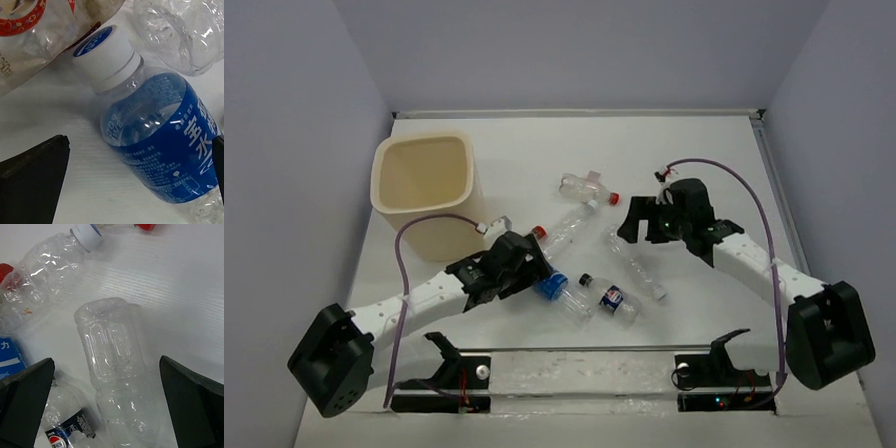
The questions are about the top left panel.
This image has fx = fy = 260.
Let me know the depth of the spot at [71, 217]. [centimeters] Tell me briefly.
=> It's about 20.6 centimetres away.
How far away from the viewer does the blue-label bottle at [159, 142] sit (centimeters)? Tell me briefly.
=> Close to 13.6 centimetres.
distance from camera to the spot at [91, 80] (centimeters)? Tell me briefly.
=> Maybe 13.3 centimetres.
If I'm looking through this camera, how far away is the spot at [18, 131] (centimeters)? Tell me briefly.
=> Depth: 16.8 centimetres.
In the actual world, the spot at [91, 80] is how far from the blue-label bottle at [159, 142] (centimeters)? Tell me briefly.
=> Somewhere around 4.8 centimetres.
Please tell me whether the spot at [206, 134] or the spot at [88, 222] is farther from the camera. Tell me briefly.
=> The spot at [88, 222] is further.
